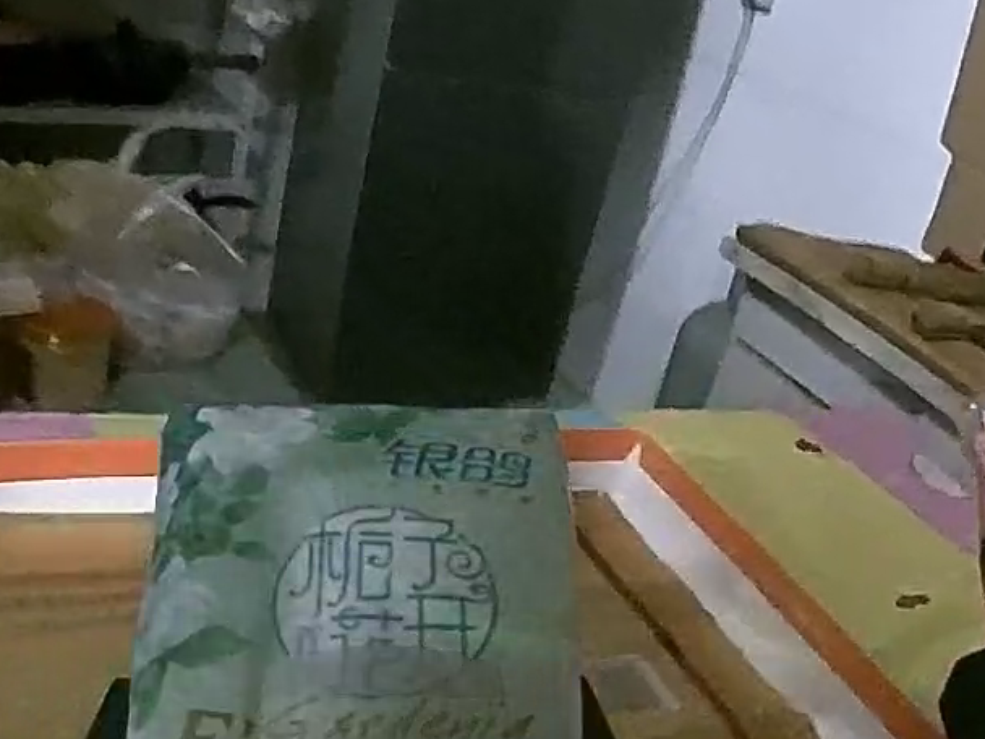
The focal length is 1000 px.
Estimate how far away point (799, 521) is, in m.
0.440
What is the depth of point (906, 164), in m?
1.522
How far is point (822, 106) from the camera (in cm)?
169.3
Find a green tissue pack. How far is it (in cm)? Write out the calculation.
Location: (366, 676)
Endpoints: (130, 690), (577, 702)
Span in pixels = √((577 - 130)² + (702 - 690)²) = 447 px
Real span ≈ 4.7 cm
Depth = focal length · real span / span in pixels = 1000 · 4.7 / 447 = 10.5 cm
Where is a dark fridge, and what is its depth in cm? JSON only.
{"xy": [512, 60], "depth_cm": 186.6}
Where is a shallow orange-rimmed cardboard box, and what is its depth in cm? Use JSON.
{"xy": [707, 546], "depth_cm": 37.5}
